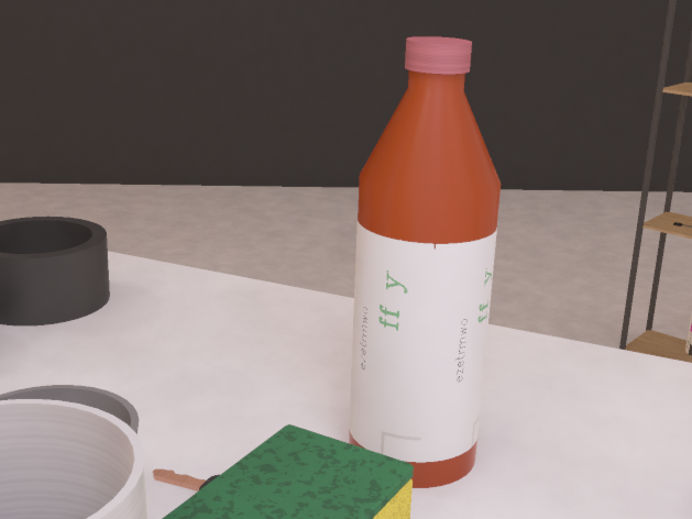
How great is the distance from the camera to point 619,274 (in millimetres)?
2773

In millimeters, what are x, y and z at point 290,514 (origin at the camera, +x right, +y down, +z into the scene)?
(-22, 102, 377)

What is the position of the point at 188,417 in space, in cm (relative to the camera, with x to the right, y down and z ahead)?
(-8.8, 8.8, 53.0)

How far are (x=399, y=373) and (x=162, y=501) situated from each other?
129 mm

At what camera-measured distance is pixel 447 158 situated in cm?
42.2

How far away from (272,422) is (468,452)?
0.115m

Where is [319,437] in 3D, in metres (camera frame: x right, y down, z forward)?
(-0.012, 0.082, 0.434)

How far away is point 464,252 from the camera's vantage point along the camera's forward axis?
43.1 centimetres

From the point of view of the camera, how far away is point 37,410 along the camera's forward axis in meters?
0.319

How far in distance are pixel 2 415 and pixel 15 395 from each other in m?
0.074

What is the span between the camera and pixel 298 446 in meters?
0.425

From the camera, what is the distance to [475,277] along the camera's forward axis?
0.440 metres

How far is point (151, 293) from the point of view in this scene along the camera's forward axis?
2.306 ft

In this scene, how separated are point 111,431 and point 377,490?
0.427 feet

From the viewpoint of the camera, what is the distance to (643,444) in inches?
20.32

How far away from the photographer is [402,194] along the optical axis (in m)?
0.422
